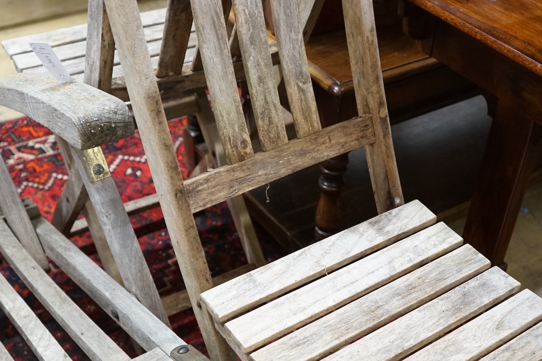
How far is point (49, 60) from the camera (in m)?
1.291
